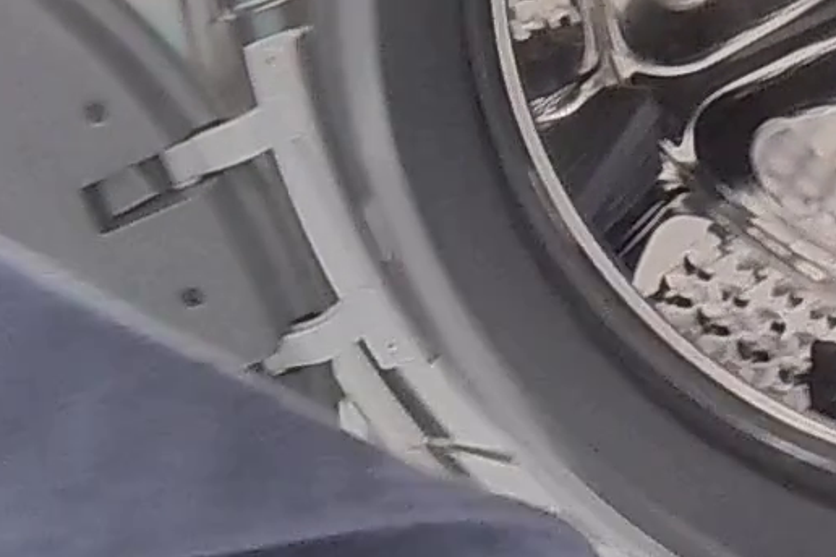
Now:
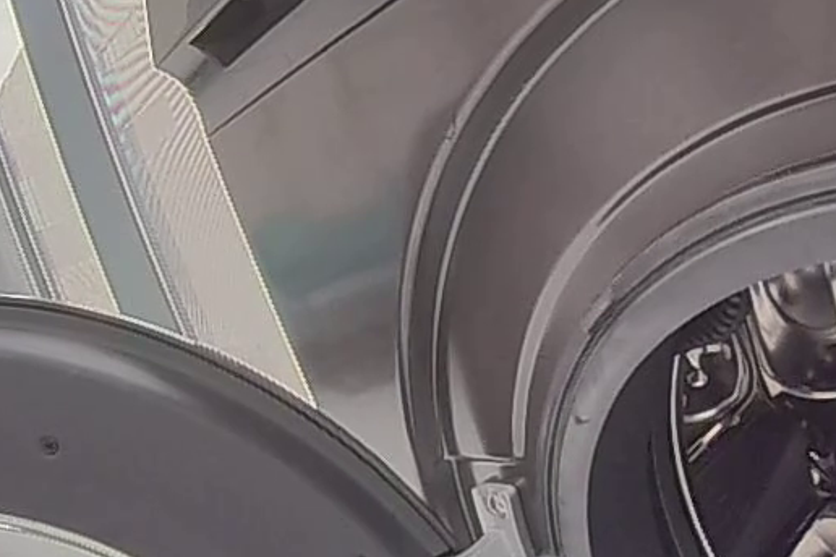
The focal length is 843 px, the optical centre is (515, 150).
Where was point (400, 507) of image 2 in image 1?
[152, 54]
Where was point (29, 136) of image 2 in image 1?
out of view
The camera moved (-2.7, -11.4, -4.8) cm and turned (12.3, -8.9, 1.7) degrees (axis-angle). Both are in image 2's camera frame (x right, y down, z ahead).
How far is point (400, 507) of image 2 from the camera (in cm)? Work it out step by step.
Match in image 1: (152, 54)
Lens distortion: too large to triangulate
Estimated depth ≈ 32.1 cm
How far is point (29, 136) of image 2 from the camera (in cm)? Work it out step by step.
Match in image 1: out of view, so can't triangulate
Estimated depth ≈ 297.9 cm
